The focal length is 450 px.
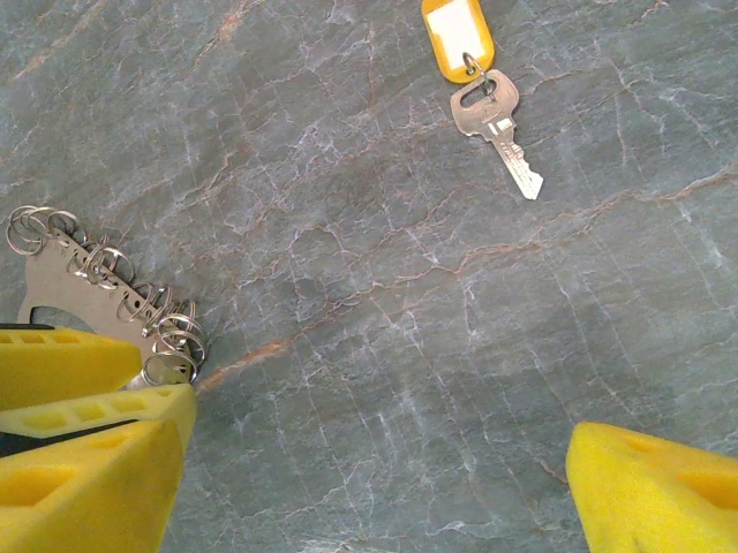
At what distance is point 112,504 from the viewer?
2.80 inches

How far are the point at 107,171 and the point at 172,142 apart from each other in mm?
50

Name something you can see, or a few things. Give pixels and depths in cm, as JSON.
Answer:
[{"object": "whole key", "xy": [494, 121], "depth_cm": 16.9}, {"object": "tabletop", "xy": [381, 289], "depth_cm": 18.0}]

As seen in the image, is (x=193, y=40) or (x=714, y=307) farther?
(x=193, y=40)

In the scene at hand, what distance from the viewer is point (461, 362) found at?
16.3cm

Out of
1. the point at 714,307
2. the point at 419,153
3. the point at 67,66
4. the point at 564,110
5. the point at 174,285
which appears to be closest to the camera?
the point at 714,307

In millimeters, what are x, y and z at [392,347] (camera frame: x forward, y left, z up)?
(174, -7, -29)

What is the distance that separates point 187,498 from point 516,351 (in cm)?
16.1

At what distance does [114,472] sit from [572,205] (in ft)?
0.489

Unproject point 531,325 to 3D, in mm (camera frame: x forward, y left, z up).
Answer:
(155, -54, -18)

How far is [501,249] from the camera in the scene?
163 mm

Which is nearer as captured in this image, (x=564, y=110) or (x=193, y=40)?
(x=564, y=110)

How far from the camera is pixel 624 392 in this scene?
14.2cm

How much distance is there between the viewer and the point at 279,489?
186 mm

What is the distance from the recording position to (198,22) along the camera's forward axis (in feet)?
0.794

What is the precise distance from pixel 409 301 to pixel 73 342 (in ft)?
0.466

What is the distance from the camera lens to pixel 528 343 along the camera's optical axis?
0.155 meters

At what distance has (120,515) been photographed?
7.3 cm
